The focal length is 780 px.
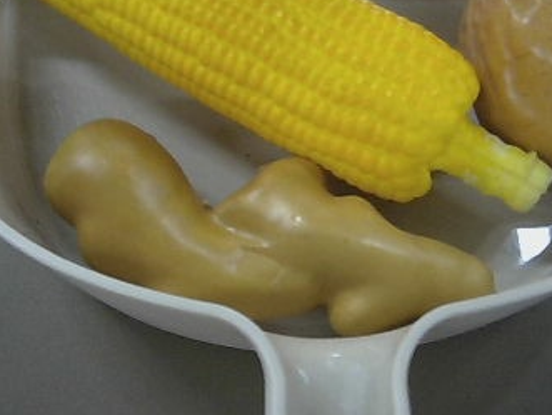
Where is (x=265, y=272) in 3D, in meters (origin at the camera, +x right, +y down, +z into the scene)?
(-0.003, 0.018, 0.218)

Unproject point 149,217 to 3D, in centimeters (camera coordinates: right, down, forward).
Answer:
(-3.6, 0.3, 21.9)

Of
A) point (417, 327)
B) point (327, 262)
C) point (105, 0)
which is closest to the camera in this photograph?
point (417, 327)

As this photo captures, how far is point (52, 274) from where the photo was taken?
0.798 feet

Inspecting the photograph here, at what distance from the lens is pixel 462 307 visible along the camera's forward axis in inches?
7.19

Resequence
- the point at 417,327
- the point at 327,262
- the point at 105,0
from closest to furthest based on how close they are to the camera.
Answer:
the point at 417,327 < the point at 327,262 < the point at 105,0

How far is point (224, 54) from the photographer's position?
0.750 ft

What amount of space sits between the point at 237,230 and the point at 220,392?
0.05 meters

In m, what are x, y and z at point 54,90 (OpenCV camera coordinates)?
(-0.074, -0.039, 0.265)

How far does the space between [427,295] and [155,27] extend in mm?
112

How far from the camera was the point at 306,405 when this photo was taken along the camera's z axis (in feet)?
0.53

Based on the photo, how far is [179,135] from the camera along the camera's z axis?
26.1cm

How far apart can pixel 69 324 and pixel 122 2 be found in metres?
0.10

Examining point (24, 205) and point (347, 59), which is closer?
point (347, 59)

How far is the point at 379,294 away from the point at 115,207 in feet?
0.26

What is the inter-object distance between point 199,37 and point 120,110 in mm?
47

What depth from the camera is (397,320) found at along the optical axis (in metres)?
0.22

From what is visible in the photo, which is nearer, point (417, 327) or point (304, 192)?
point (417, 327)

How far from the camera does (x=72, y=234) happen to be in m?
0.24

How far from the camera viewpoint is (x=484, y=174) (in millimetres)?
224

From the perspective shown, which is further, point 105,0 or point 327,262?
point 105,0

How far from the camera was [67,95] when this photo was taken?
0.26 m
